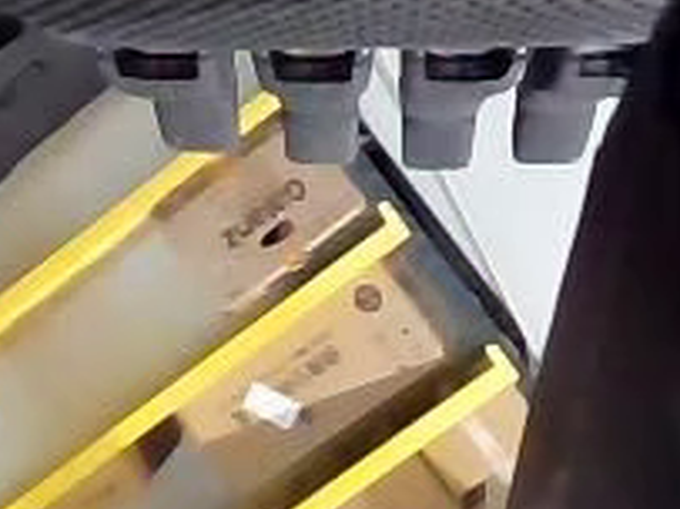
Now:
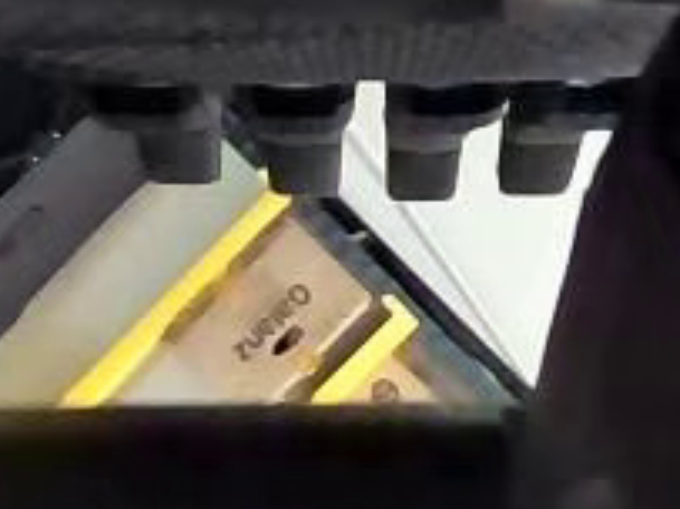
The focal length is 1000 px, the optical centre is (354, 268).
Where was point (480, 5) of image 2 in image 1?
on the gripper
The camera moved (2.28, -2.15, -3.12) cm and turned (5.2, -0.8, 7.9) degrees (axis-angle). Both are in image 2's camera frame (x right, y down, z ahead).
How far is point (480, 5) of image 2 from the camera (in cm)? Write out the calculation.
Same point in image 1: it moves with the camera, so can't triangulate
Depth by eye ≈ 6.4 cm
